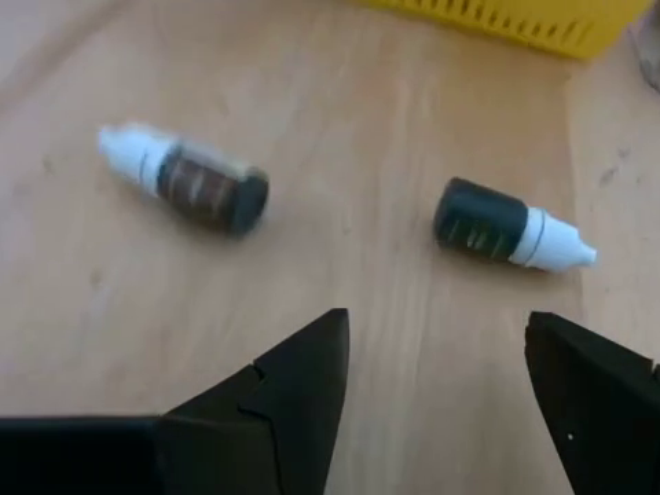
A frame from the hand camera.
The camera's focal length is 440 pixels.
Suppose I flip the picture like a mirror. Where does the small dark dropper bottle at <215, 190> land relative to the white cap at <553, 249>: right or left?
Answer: Right.
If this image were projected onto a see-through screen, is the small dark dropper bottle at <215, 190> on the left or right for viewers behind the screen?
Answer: Right.
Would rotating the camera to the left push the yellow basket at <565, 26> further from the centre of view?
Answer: Yes.
